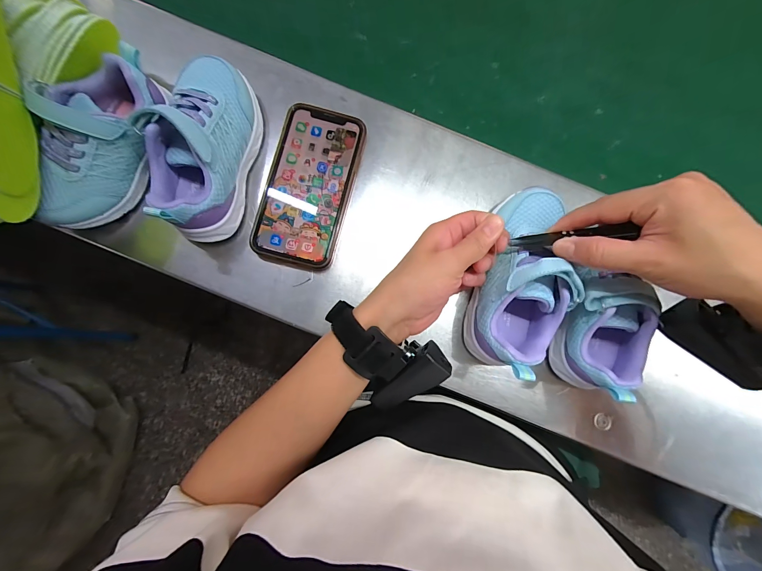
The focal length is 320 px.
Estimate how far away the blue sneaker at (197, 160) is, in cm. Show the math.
Opposite edges: (200, 57), (200, 242)
Physical span across the view ≈ 15.9 cm
Apparent span = 242 − 57 = 185 px
Distance = focal length × physical span / apparent span = 320 × 15.9 / 185 = 27.5 cm
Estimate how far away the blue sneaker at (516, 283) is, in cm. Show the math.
Opposite edges: (547, 189), (500, 365)
Physical span across the view ≈ 15.4 cm
Apparent span = √((547 − 500)² + (365 − 189)²) = 182 px
Distance = focal length × physical span / apparent span = 320 × 15.4 / 182 = 27.1 cm
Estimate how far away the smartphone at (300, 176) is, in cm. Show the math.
Opposite edges: (329, 109), (285, 263)
Physical span across the view ≈ 15.3 cm
Apparent span = √((329 − 285)² + (263 − 109)²) = 160 px
Distance = focal length × physical span / apparent span = 320 × 15.3 / 160 = 30.6 cm
